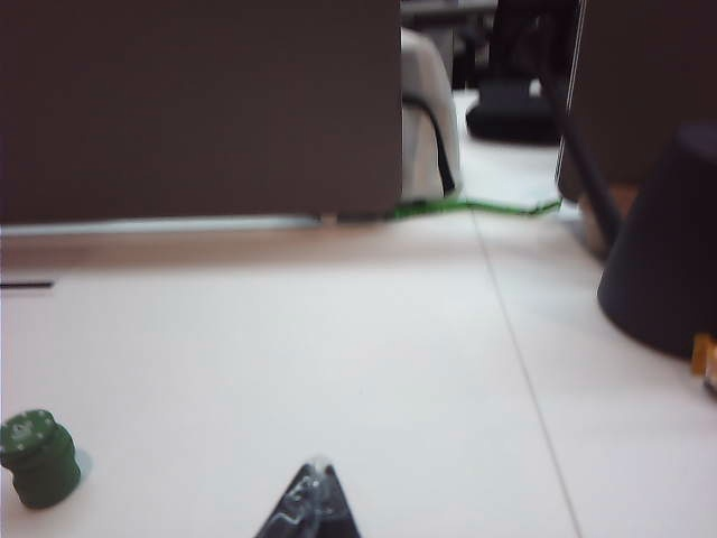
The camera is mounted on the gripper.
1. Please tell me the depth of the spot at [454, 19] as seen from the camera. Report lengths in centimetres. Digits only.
326.0
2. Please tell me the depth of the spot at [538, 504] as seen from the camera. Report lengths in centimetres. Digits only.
34.5
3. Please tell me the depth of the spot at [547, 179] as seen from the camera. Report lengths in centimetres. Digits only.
81.3
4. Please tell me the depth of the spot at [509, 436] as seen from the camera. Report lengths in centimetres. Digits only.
39.4
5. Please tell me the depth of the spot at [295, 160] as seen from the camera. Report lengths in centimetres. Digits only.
64.4
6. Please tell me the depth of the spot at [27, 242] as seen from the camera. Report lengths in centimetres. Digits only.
70.7
